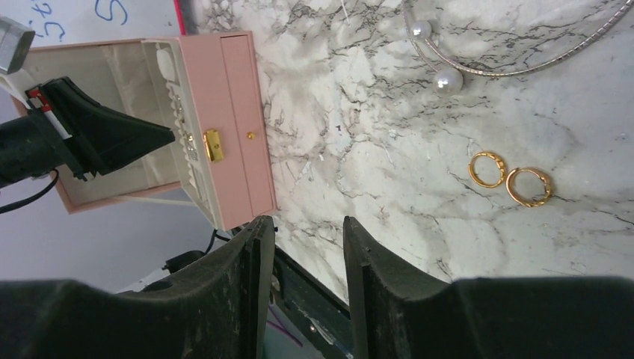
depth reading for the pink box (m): 0.349
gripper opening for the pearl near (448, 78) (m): 0.015
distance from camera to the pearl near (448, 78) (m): 0.172
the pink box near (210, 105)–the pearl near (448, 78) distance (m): 0.258
